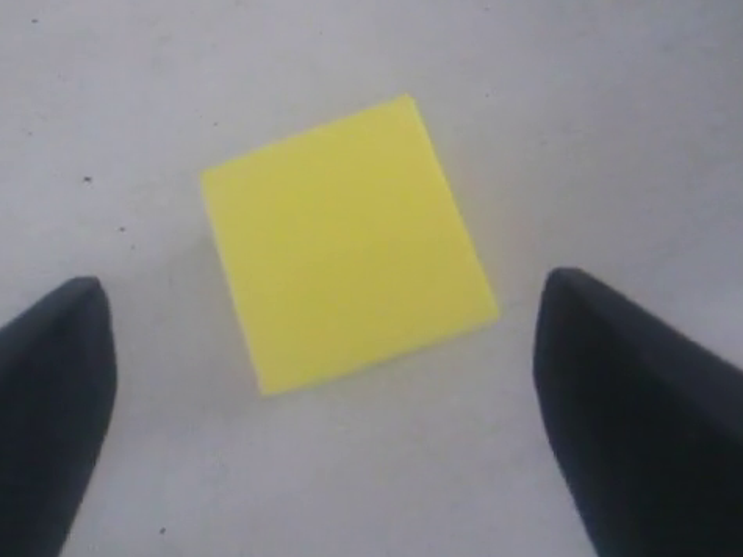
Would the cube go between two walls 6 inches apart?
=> yes
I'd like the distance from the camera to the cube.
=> ~7 inches
